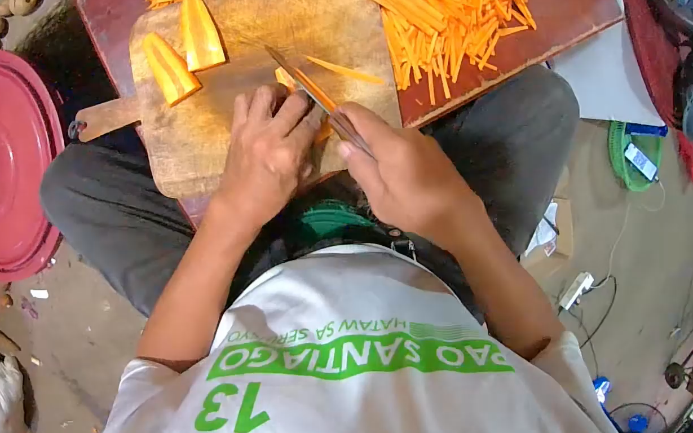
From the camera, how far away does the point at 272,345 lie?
26.2cm

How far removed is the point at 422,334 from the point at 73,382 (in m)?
1.302

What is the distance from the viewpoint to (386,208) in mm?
285

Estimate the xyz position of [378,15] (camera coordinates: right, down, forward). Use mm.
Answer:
(44, -227, 345)

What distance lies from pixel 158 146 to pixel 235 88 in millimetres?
111

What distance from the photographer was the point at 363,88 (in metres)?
0.364

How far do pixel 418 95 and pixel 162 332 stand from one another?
0.409 meters

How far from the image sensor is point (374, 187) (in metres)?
0.284

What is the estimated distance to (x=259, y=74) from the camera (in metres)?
0.344

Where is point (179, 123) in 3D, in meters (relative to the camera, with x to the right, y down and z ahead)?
(-0.183, -0.105, 0.343)

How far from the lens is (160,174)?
352 mm

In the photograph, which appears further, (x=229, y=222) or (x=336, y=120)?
(x=229, y=222)

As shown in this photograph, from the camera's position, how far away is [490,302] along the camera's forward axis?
30.2 cm

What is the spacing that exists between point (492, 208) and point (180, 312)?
392mm

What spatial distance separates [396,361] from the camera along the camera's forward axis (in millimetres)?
232

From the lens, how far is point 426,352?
0.796ft

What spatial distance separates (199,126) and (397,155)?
220 millimetres

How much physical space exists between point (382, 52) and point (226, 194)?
0.762ft

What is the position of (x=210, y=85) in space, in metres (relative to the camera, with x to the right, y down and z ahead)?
(-0.147, -0.146, 0.340)
